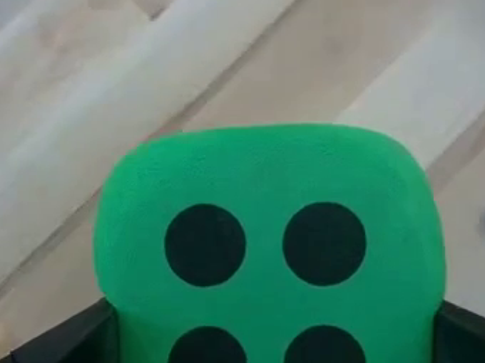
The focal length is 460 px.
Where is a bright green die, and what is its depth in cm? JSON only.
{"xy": [271, 242], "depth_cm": 9.6}
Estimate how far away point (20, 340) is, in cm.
19.3
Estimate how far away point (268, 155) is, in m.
0.096
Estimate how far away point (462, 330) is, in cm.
8.7
